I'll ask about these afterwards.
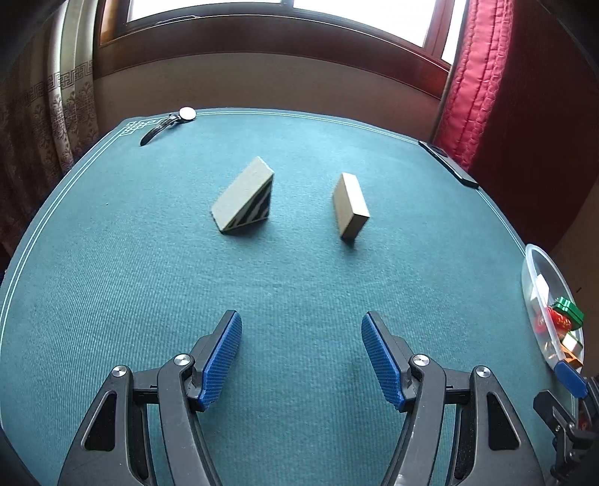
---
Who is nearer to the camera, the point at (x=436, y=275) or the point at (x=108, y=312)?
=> the point at (x=108, y=312)
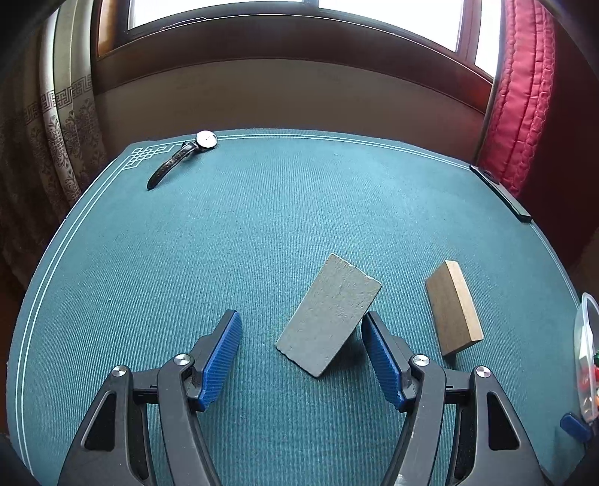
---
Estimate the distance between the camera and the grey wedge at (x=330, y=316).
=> 10.6 cm
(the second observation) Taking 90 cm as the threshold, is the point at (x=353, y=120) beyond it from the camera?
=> nope
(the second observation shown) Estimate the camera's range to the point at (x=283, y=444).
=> 8.4 cm
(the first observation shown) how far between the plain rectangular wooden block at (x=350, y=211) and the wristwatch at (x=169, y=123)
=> 30.6 cm
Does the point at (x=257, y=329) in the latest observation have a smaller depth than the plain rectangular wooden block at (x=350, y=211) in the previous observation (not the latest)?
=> yep
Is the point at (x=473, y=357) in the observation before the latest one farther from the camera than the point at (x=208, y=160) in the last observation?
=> nope
